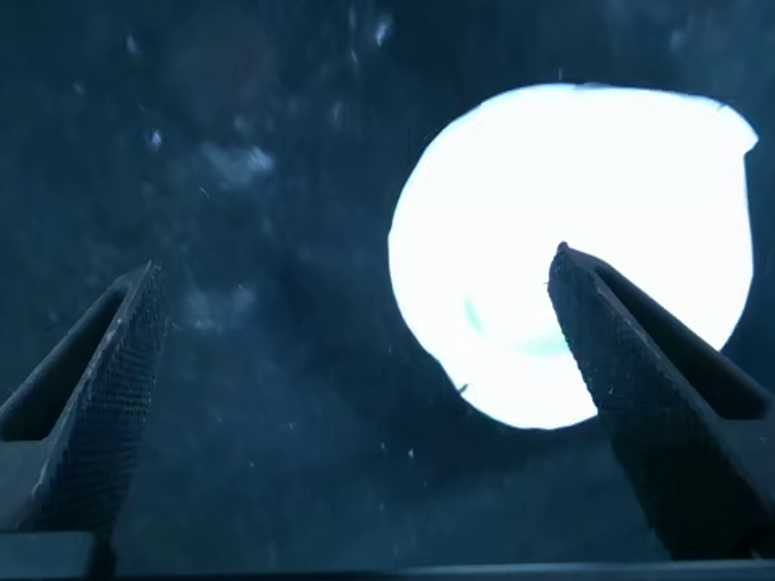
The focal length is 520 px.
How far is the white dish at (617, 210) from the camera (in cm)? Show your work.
Actual size ≈ 10.9 cm
Edges: (387, 252), (752, 261)
Size in the image = √((752 − 387)² + (261 − 252)²) = 365 px
Distance from the camera = focal length × actual size / size in the image = 520 × 10.9 / 365 = 15.5 cm
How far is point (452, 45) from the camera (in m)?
0.164
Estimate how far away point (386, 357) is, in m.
0.192
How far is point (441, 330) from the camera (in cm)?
16.5
